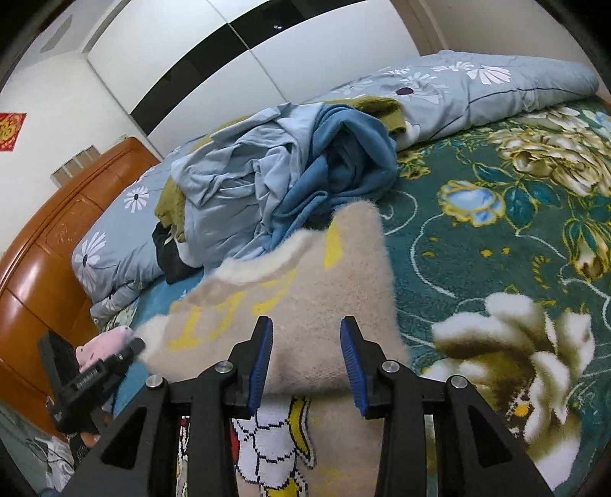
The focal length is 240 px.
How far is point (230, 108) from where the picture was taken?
51.53 inches

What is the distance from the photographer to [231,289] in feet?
0.938

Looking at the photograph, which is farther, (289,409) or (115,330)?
(115,330)

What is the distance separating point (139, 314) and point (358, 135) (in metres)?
0.635

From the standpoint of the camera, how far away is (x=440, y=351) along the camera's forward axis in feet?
0.440

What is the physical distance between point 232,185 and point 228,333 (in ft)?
0.727

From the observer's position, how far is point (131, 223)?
0.723 meters

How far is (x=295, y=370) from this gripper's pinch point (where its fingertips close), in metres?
0.032

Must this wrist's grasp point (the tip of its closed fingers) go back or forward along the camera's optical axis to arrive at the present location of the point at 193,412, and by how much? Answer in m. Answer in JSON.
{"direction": "back", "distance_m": 0.074}

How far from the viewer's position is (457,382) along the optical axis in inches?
2.51

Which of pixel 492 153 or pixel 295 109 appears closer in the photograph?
pixel 492 153

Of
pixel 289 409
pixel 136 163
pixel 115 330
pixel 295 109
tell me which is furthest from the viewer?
pixel 136 163

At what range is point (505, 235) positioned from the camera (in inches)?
5.92

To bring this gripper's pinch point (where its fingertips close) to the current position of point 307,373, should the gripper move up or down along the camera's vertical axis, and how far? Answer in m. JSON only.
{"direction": "down", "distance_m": 0.030}

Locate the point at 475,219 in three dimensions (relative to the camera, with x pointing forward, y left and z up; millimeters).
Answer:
(180, -163, 43)

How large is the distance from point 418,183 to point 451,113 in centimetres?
16.0

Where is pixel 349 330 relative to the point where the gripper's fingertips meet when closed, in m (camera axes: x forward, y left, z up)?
(-0.024, -0.020, 0.005)

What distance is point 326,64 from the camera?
109.8 cm

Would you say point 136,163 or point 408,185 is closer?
point 408,185

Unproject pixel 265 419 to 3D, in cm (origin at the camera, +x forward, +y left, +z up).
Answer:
(14.9, 3.1, -12.0)

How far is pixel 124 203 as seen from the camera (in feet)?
2.481

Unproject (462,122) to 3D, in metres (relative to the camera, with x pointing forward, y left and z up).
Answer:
(0.256, -0.245, 0.219)

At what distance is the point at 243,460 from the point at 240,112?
5.729 ft

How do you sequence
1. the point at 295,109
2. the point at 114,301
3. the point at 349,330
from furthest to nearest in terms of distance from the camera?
the point at 114,301 → the point at 295,109 → the point at 349,330

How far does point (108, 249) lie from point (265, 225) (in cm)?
71.2

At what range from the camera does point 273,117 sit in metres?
0.285

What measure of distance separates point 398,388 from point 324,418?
8.7cm
